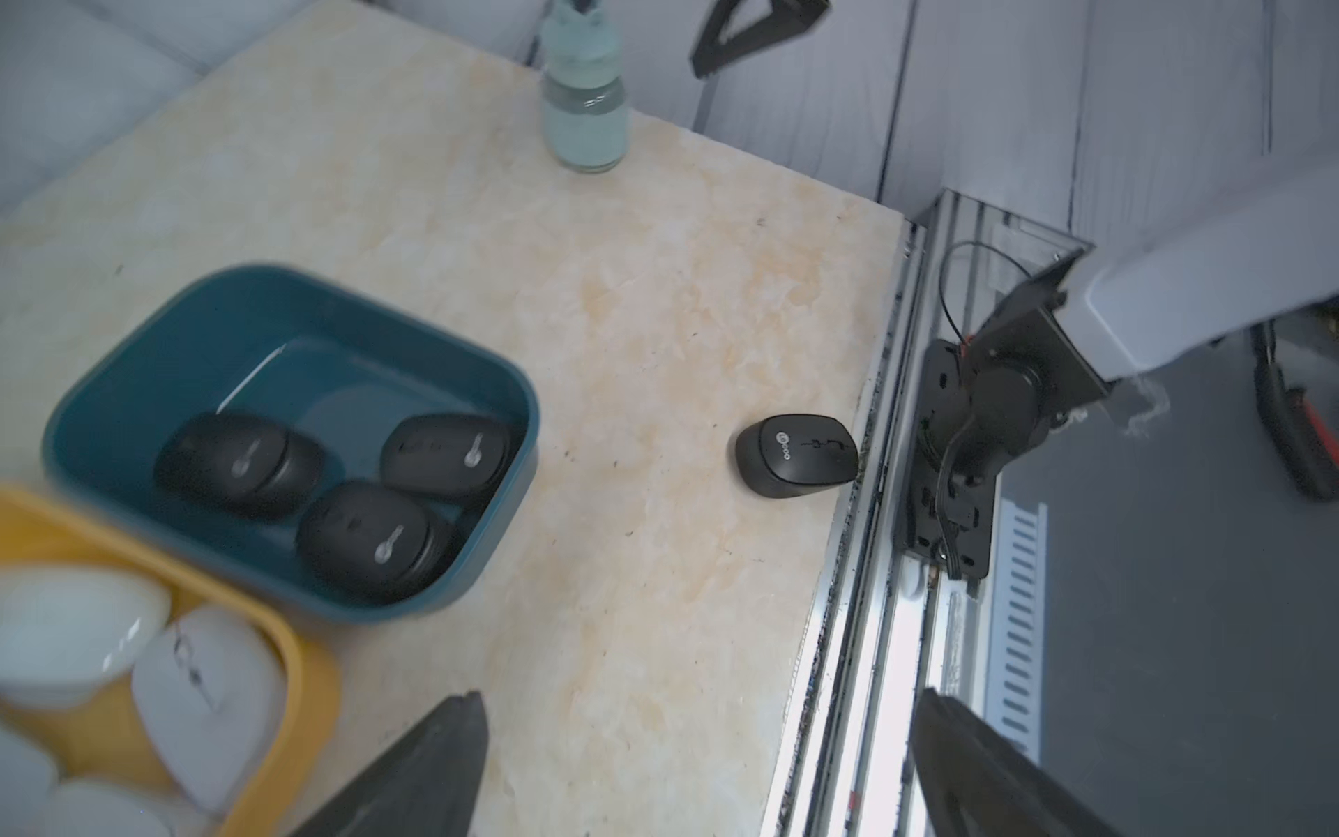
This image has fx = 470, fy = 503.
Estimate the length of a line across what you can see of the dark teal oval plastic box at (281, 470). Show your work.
Real span ≈ 17.2 cm
Opposite edges: (235, 581), (356, 295)
Apparent span = √((356 − 235)² + (581 − 295)²) = 311 px
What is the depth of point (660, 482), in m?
0.35
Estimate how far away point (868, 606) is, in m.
0.33
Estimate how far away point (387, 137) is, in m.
0.45
